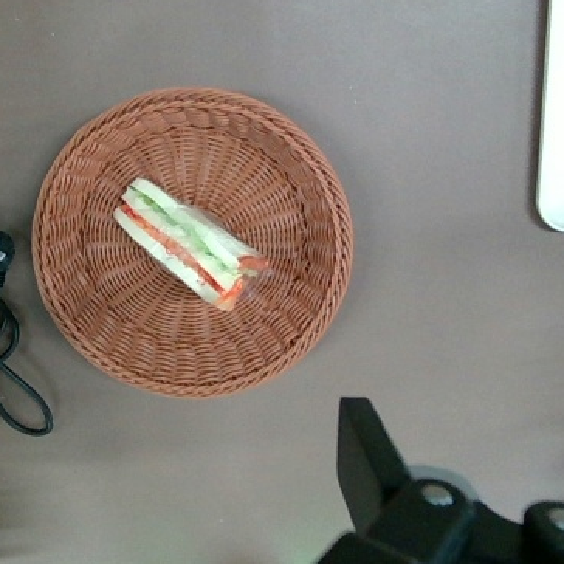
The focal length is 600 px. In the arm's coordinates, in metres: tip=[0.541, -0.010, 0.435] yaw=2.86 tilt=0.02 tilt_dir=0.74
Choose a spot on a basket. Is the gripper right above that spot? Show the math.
Basket: pixel (223, 151)
Going straight down, the gripper lands at: (201, 187)
Offset right in the image ≈ 0.022 m
Offset up in the image ≈ 0.035 m
Image right, in the arm's axes = (cos(yaw), sin(yaw)) = (cos(2.86), sin(2.86)) = (-0.961, 0.278)
Image up, in the arm's axes = (-sin(yaw), cos(yaw)) = (-0.278, -0.961)
Move = offset right × image right + offset up × image up = 0.022 × (-0.961, 0.278) + 0.035 × (-0.278, -0.961) = (-0.031, -0.028) m
Goal = tip + move = (0.541, -0.010) + (-0.031, -0.028) = (0.510, -0.038) m
Length of the move = √((-0.031)² + (-0.028)²) = 0.042 m
Lined up (within 0.02 m)? 0.042 ≥ 0.02, so no
